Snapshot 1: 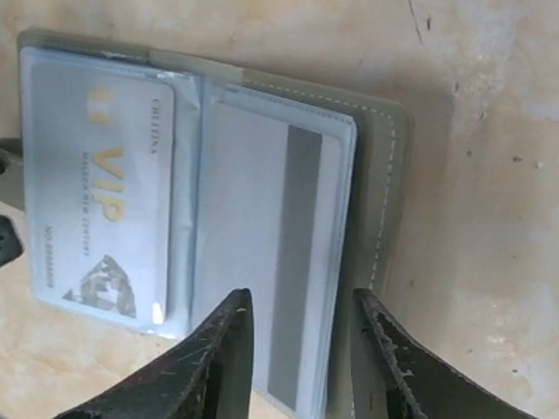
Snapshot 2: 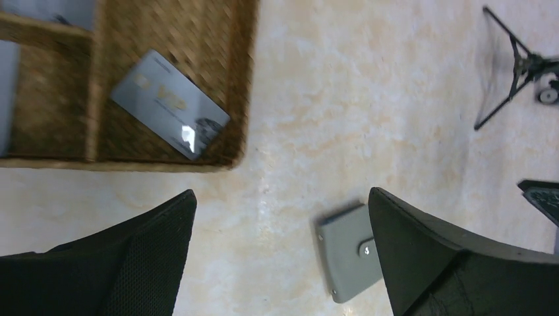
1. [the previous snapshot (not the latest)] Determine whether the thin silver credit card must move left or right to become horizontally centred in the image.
Right.
